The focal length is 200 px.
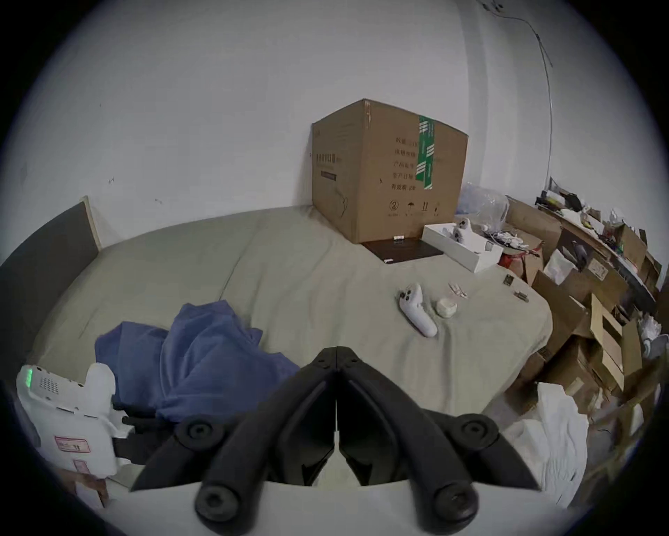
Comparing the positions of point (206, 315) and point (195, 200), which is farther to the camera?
point (195, 200)

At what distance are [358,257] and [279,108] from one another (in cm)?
92.4

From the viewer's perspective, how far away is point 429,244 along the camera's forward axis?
0.729 metres

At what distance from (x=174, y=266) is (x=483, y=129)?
7.595ft

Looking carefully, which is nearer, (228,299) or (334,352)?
(334,352)

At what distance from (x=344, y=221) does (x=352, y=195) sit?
0.122m

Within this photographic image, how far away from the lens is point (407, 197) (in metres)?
0.669

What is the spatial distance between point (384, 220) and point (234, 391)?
665 mm

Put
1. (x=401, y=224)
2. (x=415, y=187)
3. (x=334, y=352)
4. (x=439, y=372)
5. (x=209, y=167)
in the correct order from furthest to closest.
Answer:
1. (x=209, y=167)
2. (x=401, y=224)
3. (x=415, y=187)
4. (x=439, y=372)
5. (x=334, y=352)

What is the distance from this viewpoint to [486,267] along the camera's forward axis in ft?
1.894

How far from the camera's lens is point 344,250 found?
63.9 centimetres

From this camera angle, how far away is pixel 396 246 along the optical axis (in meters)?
0.690

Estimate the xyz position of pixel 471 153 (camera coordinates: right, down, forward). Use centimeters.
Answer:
(120.2, -100.7, 126.9)

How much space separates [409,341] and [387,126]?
2.006ft

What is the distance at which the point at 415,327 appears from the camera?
365 mm

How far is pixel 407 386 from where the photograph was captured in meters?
0.258

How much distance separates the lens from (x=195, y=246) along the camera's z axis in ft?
2.110

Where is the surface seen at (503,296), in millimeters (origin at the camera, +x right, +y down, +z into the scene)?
(496, 83, 440)

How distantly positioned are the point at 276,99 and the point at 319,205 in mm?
655

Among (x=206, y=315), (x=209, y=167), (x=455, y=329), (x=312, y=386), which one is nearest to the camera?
(x=312, y=386)

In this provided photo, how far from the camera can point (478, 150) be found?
125.7 cm

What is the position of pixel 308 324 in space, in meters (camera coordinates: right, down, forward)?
(-0.050, 0.107, 0.367)

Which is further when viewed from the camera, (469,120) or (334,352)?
(469,120)
